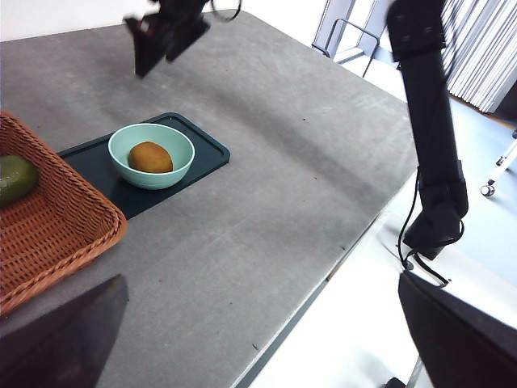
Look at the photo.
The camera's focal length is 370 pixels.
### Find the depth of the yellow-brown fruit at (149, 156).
54.3 cm

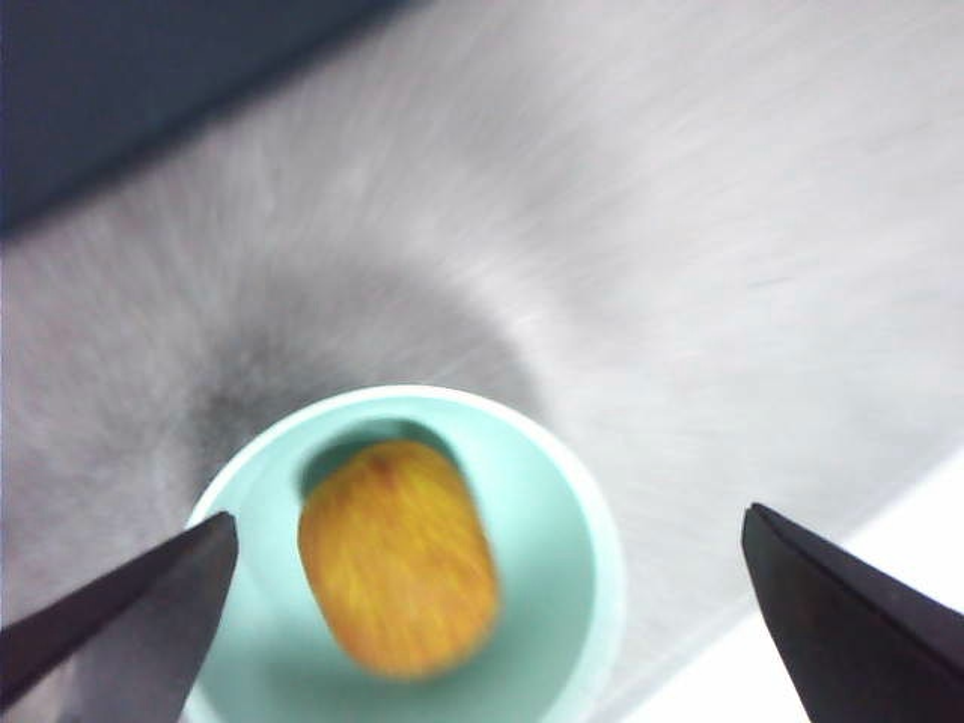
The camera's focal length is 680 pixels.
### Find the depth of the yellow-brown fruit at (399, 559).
20.5 cm

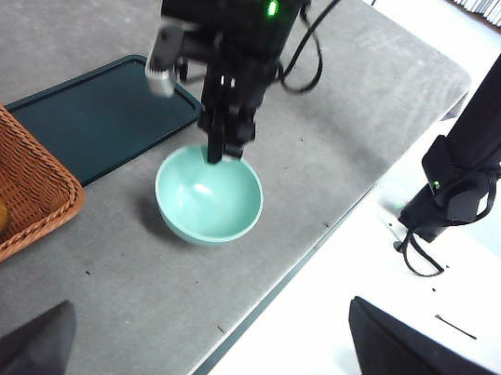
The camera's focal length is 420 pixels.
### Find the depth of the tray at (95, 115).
60.3 cm

